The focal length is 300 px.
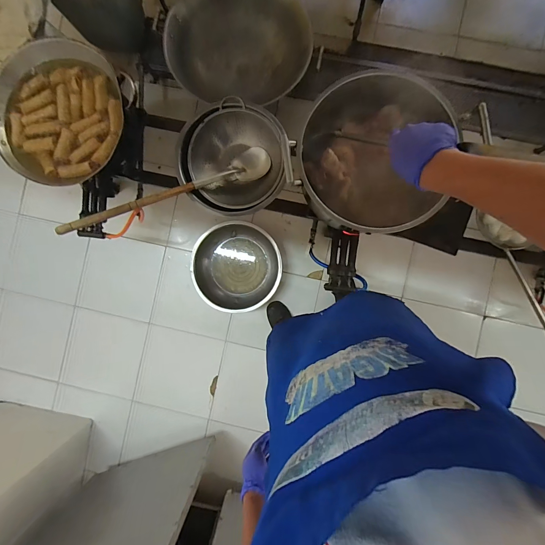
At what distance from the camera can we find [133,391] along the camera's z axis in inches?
57.50

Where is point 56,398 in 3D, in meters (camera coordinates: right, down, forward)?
(-1.005, 0.582, 1.463)

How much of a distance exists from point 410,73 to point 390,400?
157.3cm

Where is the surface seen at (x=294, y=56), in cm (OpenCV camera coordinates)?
(10.0, -97.7, 127.4)

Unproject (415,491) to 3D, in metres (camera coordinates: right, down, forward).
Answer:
(0.103, 0.155, 0.224)

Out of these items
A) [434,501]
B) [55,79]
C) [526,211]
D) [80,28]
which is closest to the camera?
[434,501]

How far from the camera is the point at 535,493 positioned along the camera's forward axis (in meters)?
0.172

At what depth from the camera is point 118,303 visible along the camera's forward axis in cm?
146.5

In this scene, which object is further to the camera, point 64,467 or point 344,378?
point 64,467

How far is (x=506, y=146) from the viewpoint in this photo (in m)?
1.308

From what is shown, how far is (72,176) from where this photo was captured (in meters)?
0.977

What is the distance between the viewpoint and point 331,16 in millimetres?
1348

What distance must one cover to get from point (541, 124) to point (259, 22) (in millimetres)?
1388

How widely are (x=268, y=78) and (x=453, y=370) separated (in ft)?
4.811

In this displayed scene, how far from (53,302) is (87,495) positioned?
83.8cm

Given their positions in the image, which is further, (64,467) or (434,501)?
(64,467)

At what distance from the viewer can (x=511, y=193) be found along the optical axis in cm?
30.8

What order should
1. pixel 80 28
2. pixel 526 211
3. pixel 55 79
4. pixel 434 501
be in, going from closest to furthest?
pixel 434 501
pixel 526 211
pixel 55 79
pixel 80 28

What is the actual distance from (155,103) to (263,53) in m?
0.548

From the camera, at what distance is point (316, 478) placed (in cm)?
27.8

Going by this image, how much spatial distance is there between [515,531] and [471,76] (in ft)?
5.716

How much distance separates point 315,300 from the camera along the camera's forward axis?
56.06 inches
